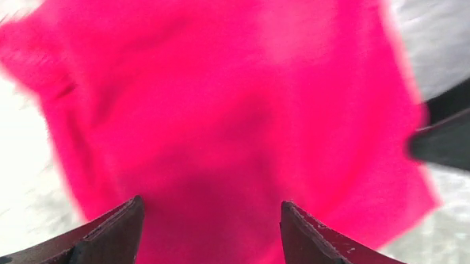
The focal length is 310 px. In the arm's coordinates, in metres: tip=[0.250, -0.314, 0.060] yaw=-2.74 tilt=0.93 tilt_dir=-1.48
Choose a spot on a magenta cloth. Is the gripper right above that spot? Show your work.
Magenta cloth: at (219, 100)
Going straight down, the gripper lands at: (191, 199)
Gap right in the picture ≈ 0.014 m
Gap up in the picture ≈ 0.057 m
Picture right, in the arm's axes = (cos(yaw), sin(yaw)) = (cos(-2.74), sin(-2.74)) = (-0.920, -0.391)
Picture up, in the arm's axes = (-sin(yaw), cos(yaw)) = (0.391, -0.920)
Move = gap right · picture right + gap up · picture up = 0.014 · (-0.920, -0.391) + 0.057 · (0.391, -0.920) = (0.009, -0.058) m
New position = tip + move = (0.250, -0.314) + (0.009, -0.058) = (0.259, -0.372) m
Length of the move = √(0.009² + (-0.058)²) = 0.059 m
Lined up (within 0.02 m)? 0.059 ≥ 0.02, so no
